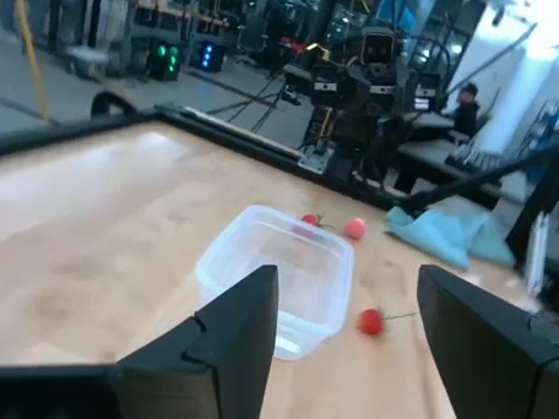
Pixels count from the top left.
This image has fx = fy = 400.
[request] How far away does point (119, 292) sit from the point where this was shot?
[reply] 33.3 cm.
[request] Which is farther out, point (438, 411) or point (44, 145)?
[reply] Point (44, 145).
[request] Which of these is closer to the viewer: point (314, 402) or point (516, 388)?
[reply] Point (516, 388).
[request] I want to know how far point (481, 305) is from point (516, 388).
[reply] 1.8 cm.
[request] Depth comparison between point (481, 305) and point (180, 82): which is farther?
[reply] Point (180, 82).
